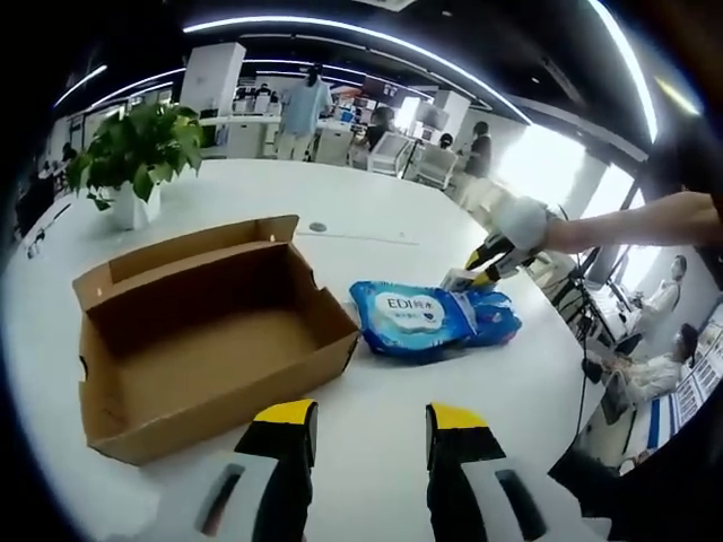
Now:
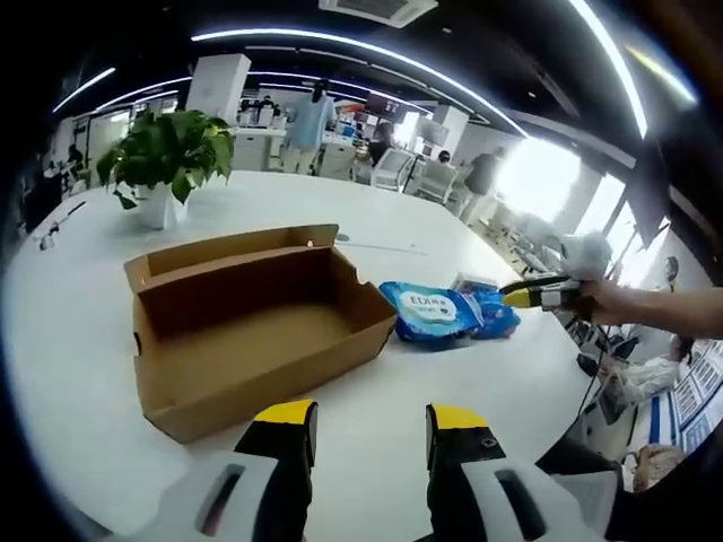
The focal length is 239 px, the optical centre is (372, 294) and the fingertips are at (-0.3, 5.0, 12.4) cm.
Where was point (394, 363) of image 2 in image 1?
[365, 379]
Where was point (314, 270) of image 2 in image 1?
[273, 270]
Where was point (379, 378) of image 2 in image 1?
[348, 397]
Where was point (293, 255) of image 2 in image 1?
[248, 254]
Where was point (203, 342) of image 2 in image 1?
[159, 359]
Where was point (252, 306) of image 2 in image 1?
[207, 314]
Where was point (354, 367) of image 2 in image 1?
[313, 388]
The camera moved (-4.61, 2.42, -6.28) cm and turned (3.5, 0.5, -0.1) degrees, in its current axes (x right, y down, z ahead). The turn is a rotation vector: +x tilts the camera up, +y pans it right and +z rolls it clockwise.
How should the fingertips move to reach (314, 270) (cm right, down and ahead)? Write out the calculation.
Match in image 1: (273, 270)
Lens distortion: too large to triangulate
Estimated depth ~ 36.2 cm
Right of the camera ~ -9.0 cm
Down from the camera ~ -3.8 cm
From the fingertips = (right, down, depth) - fingertips = (-9.0, -3.8, 36.2) - (-0.3, 5.0, 12.4) = (-8.7, -8.8, 23.8) cm
Between the fingers? no
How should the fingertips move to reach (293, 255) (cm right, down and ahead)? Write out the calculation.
Match in image 1: (248, 254)
Lens distortion: too large to triangulate
Estimated depth ~ 31.7 cm
Right of the camera ~ -11.1 cm
Down from the camera ~ -5.4 cm
From the fingertips = (right, down, depth) - fingertips = (-11.1, -5.4, 31.7) - (-0.3, 5.0, 12.4) = (-10.8, -10.4, 19.3) cm
Between the fingers? no
